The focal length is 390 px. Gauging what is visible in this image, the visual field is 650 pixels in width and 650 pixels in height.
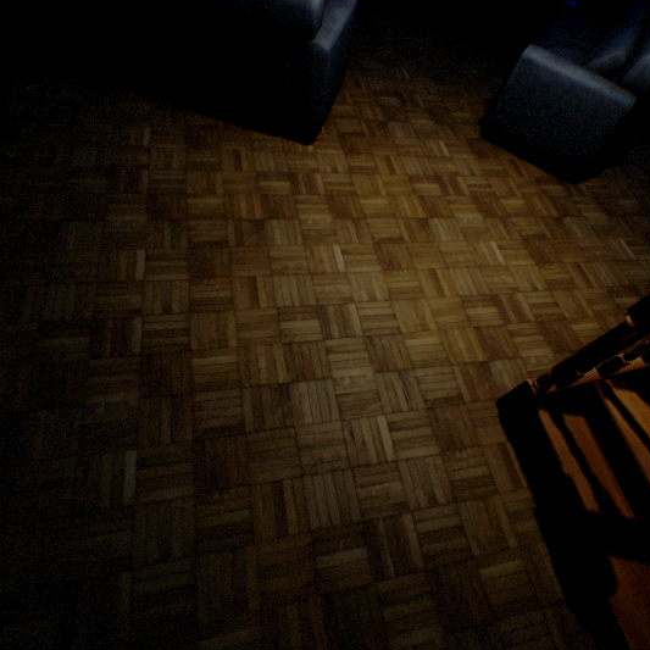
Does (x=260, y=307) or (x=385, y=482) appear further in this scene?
(x=260, y=307)

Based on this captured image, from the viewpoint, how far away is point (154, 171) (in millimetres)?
2856

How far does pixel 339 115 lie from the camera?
3622 mm

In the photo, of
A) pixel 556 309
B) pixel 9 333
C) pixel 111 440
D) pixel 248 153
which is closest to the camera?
pixel 111 440

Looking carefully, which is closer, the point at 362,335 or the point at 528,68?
the point at 362,335

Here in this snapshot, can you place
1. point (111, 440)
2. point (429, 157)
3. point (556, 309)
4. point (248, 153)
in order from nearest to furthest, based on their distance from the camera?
point (111, 440), point (556, 309), point (248, 153), point (429, 157)

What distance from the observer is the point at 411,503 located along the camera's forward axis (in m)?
1.89

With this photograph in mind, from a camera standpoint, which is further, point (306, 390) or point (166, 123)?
point (166, 123)

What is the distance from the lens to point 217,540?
5.53 feet

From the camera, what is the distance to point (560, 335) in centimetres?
263

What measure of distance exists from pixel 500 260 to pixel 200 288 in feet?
7.09

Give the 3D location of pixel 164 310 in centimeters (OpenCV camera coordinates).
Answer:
(-92, -8, 226)

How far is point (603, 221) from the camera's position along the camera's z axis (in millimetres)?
3410

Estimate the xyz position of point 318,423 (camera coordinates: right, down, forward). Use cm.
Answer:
(-3, 52, 204)

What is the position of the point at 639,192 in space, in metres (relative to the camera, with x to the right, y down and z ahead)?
(3.03, -1.27, 3.76)

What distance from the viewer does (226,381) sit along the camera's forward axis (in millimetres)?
2089

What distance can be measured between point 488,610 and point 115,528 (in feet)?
5.54

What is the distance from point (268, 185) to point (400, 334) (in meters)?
1.51

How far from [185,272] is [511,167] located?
10.0ft

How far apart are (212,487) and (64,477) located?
25.5 inches

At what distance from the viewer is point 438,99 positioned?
4070mm

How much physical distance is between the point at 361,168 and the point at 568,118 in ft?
5.78

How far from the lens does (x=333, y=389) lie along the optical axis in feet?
7.08
